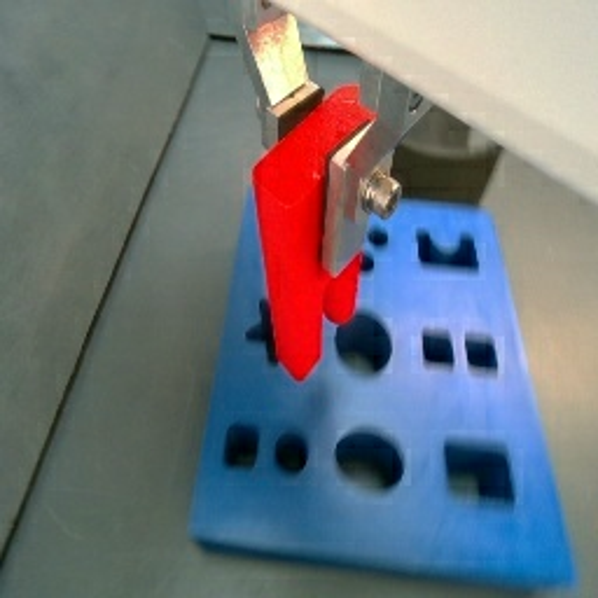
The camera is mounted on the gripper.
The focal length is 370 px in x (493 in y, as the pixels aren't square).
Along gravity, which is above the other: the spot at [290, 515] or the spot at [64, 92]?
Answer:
spot at [64, 92]
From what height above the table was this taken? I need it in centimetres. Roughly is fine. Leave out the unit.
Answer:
29
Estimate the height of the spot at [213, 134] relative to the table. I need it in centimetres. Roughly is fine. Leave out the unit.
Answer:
0
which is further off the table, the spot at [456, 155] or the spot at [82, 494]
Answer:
spot at [456, 155]
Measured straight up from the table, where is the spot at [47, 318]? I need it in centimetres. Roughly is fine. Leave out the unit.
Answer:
3
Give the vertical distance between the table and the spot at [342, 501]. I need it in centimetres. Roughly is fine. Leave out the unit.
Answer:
5
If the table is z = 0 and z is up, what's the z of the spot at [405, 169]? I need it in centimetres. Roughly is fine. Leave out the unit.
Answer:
4
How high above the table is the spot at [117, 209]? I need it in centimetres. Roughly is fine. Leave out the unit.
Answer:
2
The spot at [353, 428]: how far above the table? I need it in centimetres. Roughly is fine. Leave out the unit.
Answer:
5
